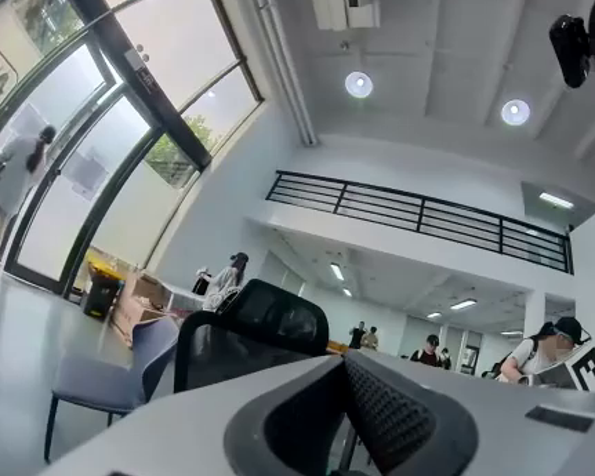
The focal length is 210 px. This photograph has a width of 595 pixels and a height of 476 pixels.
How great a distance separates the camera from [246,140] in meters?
3.762

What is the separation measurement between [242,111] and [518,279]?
579.3 centimetres

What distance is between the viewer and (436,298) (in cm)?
455.2

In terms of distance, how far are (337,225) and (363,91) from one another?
2.619 meters

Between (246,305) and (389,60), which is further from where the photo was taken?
(389,60)

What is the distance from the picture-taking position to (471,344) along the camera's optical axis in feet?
18.325

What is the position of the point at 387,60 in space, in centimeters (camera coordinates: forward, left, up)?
(339.0, -167.1, 384.6)

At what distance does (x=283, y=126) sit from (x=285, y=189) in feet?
4.868

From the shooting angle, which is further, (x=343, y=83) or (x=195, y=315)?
(x=343, y=83)

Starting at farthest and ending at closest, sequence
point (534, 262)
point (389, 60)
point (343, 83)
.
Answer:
point (343, 83) > point (389, 60) > point (534, 262)

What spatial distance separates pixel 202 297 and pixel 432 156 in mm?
4972

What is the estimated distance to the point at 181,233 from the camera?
10.225 feet

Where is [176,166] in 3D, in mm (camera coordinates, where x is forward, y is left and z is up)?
(3098, 1913, 1098)

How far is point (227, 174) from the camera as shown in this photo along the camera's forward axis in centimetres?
361.5

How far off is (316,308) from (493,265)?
3353 mm

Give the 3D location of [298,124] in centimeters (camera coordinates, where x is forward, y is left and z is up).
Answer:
(458.7, 5.0, 261.9)

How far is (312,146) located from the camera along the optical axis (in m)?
4.870

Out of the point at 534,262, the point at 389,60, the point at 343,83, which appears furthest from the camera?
the point at 343,83

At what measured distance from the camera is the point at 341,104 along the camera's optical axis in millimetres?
4830

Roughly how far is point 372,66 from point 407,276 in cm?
481.4

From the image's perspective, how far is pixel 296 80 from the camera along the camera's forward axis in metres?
3.580

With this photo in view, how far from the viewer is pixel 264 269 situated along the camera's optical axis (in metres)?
5.456
